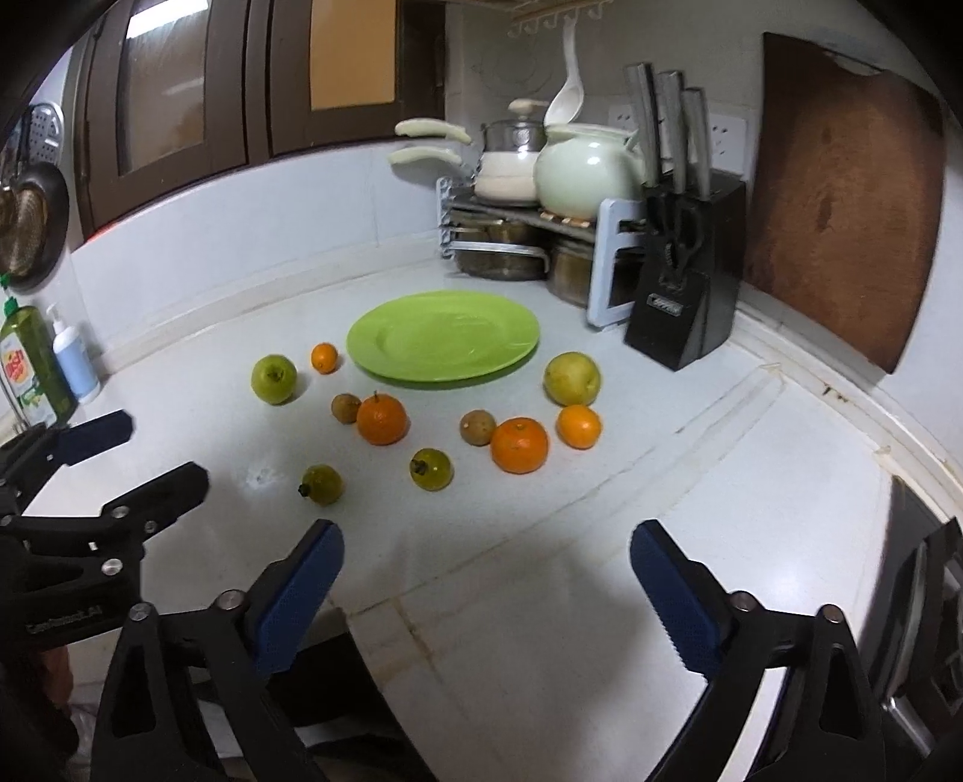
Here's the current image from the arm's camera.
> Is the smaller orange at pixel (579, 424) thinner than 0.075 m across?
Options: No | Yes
Yes
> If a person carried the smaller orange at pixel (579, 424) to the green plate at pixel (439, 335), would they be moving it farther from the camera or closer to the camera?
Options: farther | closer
farther
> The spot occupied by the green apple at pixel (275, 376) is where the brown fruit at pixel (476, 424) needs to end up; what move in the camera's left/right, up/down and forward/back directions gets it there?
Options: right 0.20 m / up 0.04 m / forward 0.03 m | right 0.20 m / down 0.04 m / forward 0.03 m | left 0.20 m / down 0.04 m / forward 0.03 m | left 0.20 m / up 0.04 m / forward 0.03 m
left 0.20 m / up 0.04 m / forward 0.03 m
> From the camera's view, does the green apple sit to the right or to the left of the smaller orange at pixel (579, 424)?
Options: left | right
left
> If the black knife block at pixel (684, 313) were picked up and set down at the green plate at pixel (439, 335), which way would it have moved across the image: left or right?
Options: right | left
left
